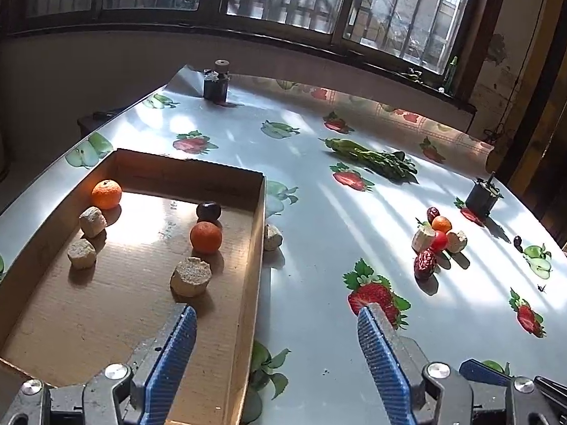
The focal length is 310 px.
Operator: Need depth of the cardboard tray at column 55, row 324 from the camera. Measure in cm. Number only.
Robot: 20.0
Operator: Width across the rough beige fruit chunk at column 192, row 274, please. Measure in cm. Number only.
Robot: 3.0
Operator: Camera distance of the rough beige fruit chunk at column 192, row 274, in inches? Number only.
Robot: 10.0
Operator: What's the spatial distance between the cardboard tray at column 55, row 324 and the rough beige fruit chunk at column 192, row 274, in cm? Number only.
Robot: 13.2
